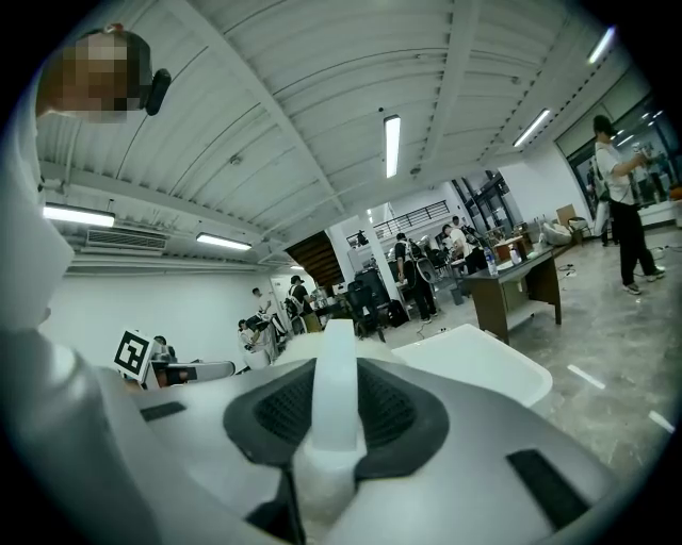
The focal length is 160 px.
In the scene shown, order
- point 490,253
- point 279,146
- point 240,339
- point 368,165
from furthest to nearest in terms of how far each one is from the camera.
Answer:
point 240,339 > point 368,165 > point 279,146 > point 490,253

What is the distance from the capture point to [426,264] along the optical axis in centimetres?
257.5

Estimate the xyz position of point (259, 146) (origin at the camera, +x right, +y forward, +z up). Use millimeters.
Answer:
(-918, 1380, 1484)

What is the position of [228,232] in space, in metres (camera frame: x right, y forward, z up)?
(-2.117, 2.593, 0.873)

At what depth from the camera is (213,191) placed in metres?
1.647

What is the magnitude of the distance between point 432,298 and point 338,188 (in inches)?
103.40

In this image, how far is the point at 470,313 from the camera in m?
2.088

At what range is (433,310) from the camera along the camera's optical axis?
2697mm

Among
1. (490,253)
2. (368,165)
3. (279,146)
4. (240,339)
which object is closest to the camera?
(490,253)

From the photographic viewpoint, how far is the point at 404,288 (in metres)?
3.165

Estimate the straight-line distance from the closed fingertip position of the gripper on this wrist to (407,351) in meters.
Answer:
0.999

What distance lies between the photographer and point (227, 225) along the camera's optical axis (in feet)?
7.200

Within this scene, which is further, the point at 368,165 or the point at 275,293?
the point at 275,293

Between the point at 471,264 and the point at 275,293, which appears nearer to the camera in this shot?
the point at 471,264

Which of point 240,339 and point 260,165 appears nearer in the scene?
point 260,165

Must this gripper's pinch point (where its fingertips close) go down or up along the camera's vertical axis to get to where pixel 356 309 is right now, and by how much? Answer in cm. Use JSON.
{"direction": "down", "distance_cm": 49.7}

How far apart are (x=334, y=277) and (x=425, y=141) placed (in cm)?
401.0

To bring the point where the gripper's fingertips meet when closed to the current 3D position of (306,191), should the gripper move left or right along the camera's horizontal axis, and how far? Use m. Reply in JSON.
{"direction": "left", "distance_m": 0.590}

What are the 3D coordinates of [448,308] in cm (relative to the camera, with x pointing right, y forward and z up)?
(202.0, 272.4, -55.3)

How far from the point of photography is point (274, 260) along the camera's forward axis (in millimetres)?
4539

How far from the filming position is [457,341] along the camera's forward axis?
0.830 metres

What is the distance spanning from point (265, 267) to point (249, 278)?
21.51 inches

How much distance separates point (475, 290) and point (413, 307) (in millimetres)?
2291

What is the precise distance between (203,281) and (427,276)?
14.471 feet

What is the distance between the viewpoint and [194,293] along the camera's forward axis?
8.381 ft

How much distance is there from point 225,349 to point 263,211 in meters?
2.841

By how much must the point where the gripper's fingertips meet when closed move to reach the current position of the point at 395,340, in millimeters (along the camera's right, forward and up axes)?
(865, 2301, -918)
